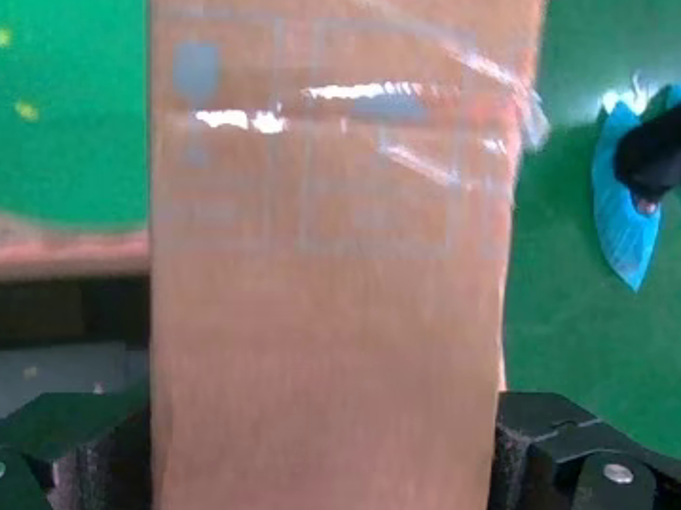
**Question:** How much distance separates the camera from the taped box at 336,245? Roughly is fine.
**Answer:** 12 cm.

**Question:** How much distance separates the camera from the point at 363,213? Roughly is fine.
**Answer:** 12 cm.

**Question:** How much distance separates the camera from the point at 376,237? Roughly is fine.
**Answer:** 12 cm.

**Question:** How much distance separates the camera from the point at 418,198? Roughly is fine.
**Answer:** 12 cm.

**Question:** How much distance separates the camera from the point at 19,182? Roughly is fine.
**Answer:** 55 cm.

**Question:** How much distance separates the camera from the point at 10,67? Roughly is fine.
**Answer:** 55 cm.

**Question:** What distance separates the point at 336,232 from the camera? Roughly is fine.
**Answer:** 12 cm.

